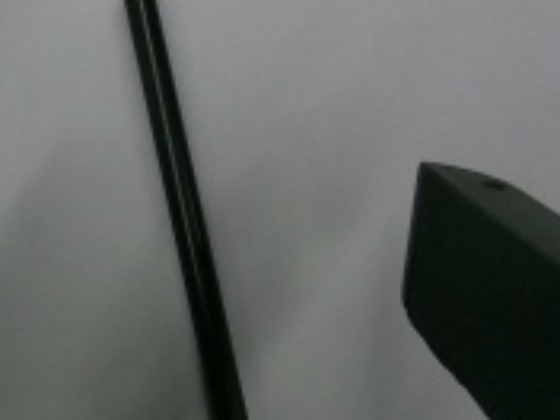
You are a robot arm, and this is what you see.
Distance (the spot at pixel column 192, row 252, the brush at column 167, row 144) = 2 cm
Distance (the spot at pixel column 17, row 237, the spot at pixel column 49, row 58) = 3 cm
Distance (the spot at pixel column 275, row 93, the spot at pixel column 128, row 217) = 3 cm
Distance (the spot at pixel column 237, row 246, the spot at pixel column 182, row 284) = 1 cm
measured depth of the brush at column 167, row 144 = 12 cm
